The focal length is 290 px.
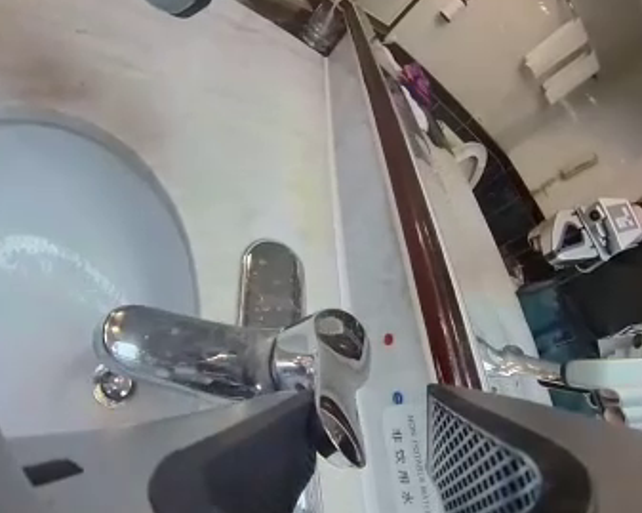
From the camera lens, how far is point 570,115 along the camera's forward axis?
1213 millimetres

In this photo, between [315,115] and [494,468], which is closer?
[494,468]

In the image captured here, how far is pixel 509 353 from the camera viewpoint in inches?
10.21

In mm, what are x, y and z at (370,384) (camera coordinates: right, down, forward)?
(44, 123, 262)

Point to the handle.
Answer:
(332, 401)

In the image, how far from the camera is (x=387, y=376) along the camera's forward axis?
247 mm

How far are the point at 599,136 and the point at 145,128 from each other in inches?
77.89

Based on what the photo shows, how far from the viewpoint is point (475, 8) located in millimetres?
903

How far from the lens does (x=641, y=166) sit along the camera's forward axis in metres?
0.876

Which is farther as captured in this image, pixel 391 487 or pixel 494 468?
pixel 391 487

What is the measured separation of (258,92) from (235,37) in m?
0.182

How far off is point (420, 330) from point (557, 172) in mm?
1751

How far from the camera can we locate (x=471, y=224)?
29.68 inches

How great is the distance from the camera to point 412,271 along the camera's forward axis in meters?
0.250

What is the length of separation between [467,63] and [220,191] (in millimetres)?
1473

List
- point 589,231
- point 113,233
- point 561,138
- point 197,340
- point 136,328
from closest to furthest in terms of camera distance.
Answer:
point 136,328 < point 197,340 < point 113,233 < point 589,231 < point 561,138

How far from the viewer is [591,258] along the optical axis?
1.088ft

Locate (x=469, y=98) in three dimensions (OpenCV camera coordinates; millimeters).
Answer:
(794, -878, 1305)
